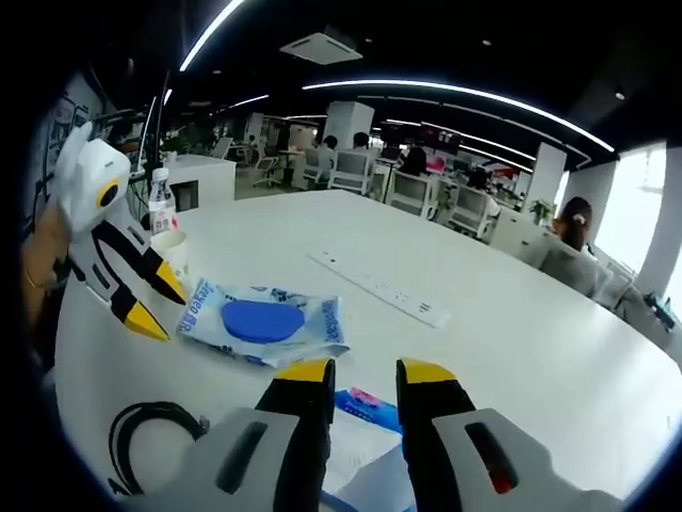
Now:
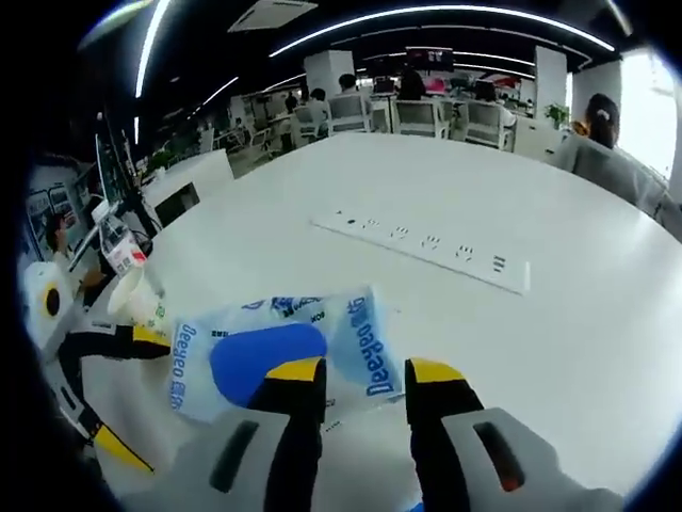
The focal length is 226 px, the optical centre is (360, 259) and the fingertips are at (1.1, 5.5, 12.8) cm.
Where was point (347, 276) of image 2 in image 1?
[322, 290]
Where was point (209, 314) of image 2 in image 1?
[225, 285]
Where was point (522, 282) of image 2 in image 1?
[437, 321]
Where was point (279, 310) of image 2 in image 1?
[276, 296]
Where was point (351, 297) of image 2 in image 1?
[325, 299]
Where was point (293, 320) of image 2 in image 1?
[284, 302]
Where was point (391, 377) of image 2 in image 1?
[339, 337]
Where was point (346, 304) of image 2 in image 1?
[321, 302]
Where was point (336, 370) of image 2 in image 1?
[306, 332]
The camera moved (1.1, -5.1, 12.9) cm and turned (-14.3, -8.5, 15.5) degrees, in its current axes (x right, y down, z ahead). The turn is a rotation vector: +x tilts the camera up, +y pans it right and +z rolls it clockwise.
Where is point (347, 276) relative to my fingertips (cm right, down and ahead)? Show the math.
Same point in image 1: (322, 290)
Lens distortion: small
Without the rotation = (322, 290) rotated by (14.3, 8.5, -15.5) degrees = (358, 238)
Parallax in y = 238 - 276 = -38 px
Pixels from centre = 238 - 259 = -21 px
Depth = (focal length × move down - pixels from centre × move ahead) / parallax = (226 × (-5.1) - (-21) × 12.9) / (-38) = (-1152.6 - (-270.9)) / (-38) = -881.7 / (-38) = 23.2 cm
Right of the camera = (x - centre x) × depth / focal length = (347 - 360) × 23.2 / 226 = -1.3 cm
Down from the camera = (y - centre y) × depth / focal length = (276 - 259) × 23.2 / 226 = 1.7 cm
From the fingertips = (right, down, depth) - fingertips = (-1.3, 1.7, 23.2) - (1.1, 5.5, 12.8) = (-2.4, -3.8, 10.4) cm
Would closing now pinch that exact spot? no
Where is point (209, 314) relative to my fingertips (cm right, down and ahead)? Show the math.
Same point in image 1: (225, 285)
Lens distortion: too large to triangulate
Estimated depth ≈ 19.7 cm
Right of the camera ≈ -16.2 cm
Down from the camera ≈ 5.8 cm
From the fingertips = (right, down, depth) - fingertips = (-16.2, 5.8, 19.7) - (1.1, 5.5, 12.8) = (-17.3, 0.3, 6.9) cm
Would closing now pinch that exact spot? no
